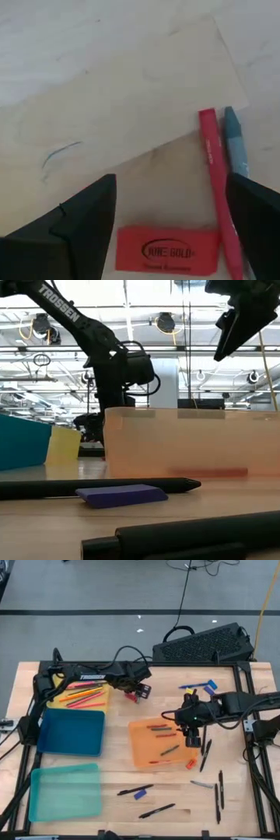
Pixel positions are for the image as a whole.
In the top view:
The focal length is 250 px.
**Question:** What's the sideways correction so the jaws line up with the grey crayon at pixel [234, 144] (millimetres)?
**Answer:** 30 mm right

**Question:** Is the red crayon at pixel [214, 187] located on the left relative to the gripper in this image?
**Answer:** No

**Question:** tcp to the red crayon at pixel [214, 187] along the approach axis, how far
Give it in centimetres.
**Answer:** 1.1 cm

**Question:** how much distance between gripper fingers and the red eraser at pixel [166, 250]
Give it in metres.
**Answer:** 0.035 m

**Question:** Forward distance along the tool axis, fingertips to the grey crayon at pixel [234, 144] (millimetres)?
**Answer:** 16 mm

